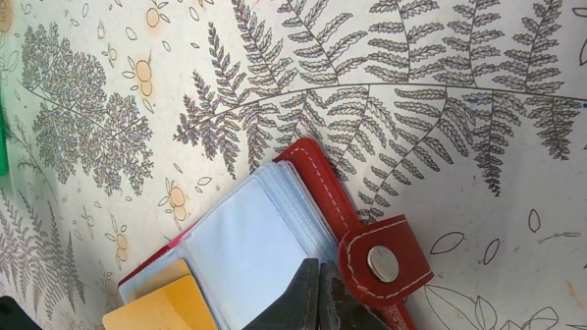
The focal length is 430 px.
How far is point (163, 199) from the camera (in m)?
0.208
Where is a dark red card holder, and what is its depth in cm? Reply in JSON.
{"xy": [390, 234], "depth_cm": 13.5}
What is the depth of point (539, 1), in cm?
10.6
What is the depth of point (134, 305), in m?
0.200
